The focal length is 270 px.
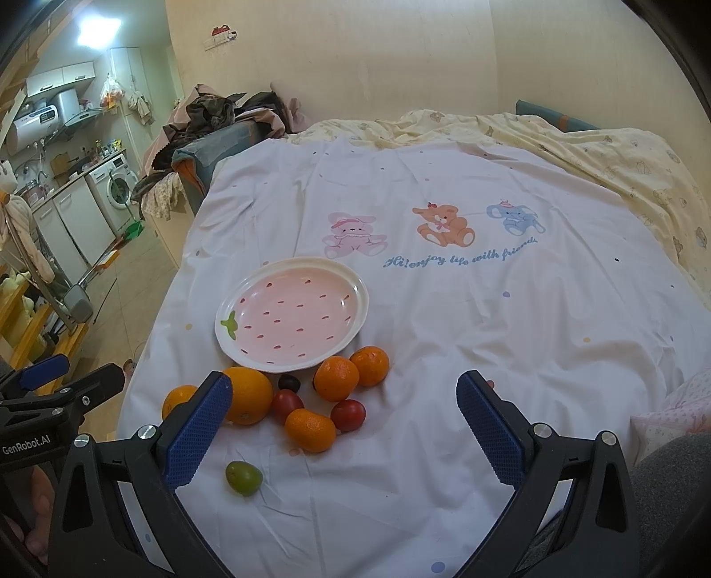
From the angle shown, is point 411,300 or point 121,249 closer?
point 411,300

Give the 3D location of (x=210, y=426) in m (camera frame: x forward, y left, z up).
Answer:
(0.088, 0.052, -0.050)

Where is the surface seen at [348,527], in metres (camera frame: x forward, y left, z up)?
(0.156, -0.003, -0.178)

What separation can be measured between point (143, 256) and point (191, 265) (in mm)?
1731

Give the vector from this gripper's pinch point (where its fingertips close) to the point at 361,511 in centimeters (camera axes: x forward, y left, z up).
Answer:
(3.5, -1.2, -13.0)

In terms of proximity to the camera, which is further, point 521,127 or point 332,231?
point 521,127

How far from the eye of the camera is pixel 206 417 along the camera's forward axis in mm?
85

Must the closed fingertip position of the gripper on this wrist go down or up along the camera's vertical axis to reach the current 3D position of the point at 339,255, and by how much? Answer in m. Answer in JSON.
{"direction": "up", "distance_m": 0.100}

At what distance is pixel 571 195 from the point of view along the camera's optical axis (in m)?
0.497

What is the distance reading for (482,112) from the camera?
1358 mm

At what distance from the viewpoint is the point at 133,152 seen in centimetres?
196.7

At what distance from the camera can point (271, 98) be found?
1.139m

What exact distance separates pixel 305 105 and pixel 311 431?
1.708 m

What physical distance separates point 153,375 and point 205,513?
7.44 inches

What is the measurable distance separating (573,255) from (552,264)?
63 millimetres

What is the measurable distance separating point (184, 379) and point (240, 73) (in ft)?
5.873

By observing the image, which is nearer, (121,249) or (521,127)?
(521,127)

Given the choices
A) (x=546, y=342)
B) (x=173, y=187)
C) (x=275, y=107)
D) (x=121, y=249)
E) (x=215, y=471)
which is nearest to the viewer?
(x=215, y=471)

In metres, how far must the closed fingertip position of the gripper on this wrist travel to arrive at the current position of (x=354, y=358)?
0.146

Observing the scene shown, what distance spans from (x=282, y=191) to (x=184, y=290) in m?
0.374

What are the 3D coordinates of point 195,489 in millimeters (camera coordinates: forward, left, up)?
(178, 139, -179)

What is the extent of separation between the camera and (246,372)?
250mm

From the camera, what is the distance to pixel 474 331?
294 mm

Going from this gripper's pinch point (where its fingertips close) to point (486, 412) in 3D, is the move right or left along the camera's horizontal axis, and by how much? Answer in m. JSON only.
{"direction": "right", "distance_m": 0.049}

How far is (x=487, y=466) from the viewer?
0.180 metres

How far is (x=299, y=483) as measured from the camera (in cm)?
19.2

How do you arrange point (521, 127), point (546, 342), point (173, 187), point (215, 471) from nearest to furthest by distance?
point (215, 471) → point (546, 342) → point (173, 187) → point (521, 127)
